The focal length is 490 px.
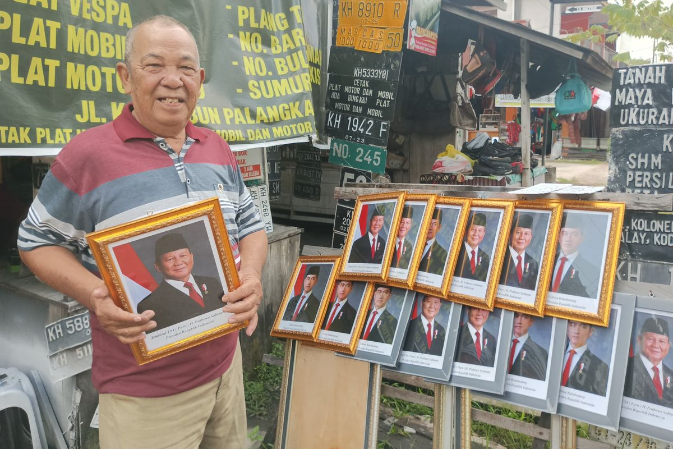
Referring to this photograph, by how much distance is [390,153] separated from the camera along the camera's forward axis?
7801 millimetres

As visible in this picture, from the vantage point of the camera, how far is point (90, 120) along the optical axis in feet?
8.45

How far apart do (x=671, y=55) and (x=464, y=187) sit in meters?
15.0

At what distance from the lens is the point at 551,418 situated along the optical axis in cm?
214

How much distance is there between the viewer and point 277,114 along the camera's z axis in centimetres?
367

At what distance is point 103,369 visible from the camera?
68.5 inches

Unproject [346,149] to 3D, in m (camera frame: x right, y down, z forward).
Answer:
(0.09, -0.71, 4.66)

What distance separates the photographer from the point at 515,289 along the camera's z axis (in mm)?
2119

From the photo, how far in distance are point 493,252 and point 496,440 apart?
177 centimetres

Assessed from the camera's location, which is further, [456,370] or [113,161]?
[456,370]

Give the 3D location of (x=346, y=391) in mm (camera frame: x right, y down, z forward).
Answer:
(53, 855, 2521)

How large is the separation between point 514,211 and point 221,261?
4.39 feet

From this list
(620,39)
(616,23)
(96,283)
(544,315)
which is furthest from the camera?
(620,39)

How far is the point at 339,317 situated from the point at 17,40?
2.02m

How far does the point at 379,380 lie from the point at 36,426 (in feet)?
6.37

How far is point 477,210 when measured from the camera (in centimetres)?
231

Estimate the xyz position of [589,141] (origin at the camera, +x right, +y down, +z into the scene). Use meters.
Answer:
(12.14, -4.00, 23.62)

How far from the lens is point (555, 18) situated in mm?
22375

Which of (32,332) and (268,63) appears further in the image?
(268,63)

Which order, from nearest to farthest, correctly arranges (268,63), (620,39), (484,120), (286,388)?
(286,388)
(268,63)
(484,120)
(620,39)

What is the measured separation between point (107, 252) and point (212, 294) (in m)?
0.36

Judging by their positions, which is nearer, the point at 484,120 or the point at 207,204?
the point at 207,204

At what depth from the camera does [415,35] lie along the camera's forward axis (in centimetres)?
479
